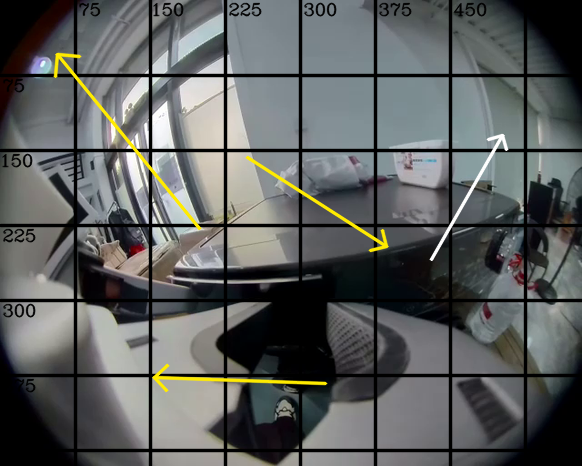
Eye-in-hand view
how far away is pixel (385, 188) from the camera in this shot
27.4 centimetres
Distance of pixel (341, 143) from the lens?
79.5 centimetres
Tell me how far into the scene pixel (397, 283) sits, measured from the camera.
9.8 centimetres
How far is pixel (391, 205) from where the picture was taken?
15.9 centimetres
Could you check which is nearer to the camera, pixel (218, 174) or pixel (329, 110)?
Pixel (329, 110)
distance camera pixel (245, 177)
123.8 centimetres
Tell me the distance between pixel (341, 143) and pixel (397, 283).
96.1 centimetres
